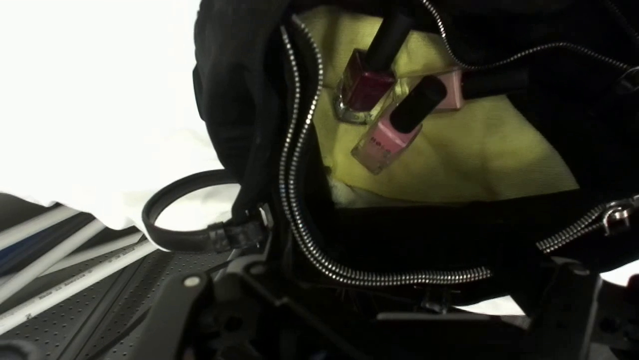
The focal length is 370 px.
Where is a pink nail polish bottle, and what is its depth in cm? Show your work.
Location: (389, 136)
Endpoints: (364, 166), (439, 79)
Size in the image = sqrt((439 - 364)**2 + (166 - 79)**2) = 115 px
True size ~ 8.0 cm
Distance from the camera = focal length * true size / size in the image = 370 * 8.0 / 115 = 25.7 cm
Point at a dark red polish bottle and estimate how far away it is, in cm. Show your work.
Location: (367, 81)
Endpoints: (351, 55), (394, 74)
Size in the image = sqrt((394 - 351)**2 + (74 - 55)**2) = 47 px
True size ~ 3.1 cm
Distance from the camera = focal length * true size / size in the image = 370 * 3.1 / 47 = 24.4 cm
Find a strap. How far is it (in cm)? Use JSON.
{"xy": [225, 235], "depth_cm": 19.9}
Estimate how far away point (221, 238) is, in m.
0.20
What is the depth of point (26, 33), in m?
0.33
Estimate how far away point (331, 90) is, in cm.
26.2
